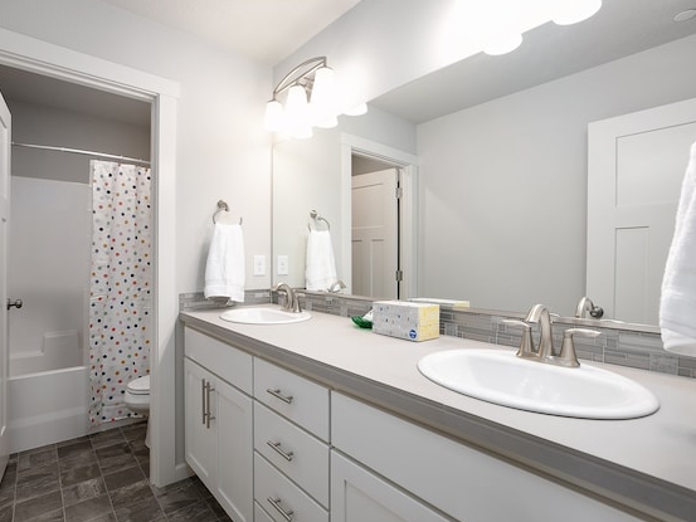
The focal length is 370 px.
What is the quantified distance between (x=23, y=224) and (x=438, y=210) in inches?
130

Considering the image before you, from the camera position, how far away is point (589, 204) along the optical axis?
1058 mm

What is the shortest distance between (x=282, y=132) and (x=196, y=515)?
2.00 m

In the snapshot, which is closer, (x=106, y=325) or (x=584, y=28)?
(x=584, y=28)

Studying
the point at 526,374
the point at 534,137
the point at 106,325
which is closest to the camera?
the point at 526,374

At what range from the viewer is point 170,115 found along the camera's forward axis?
6.14 feet

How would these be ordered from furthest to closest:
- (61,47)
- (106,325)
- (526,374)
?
(106,325), (61,47), (526,374)

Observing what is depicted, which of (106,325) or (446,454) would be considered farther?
(106,325)

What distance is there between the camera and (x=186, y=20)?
6.00ft

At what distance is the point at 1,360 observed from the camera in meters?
1.81

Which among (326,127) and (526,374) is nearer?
(526,374)

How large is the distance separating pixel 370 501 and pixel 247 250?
5.26 feet

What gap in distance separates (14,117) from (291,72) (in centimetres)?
230

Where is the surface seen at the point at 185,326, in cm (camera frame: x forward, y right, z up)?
(185, -83, -33)

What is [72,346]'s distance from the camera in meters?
3.04

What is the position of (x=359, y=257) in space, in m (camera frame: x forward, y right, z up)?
(1.77, 0.05, 0.02)

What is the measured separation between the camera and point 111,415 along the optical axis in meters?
2.41

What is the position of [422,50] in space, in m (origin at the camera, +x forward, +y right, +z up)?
(1.47, 0.29, 0.83)

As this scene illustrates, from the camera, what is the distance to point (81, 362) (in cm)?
305

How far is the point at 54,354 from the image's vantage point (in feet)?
9.73

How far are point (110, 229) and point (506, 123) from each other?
252cm

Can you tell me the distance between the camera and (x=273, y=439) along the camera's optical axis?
1172 millimetres

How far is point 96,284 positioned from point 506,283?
254 centimetres
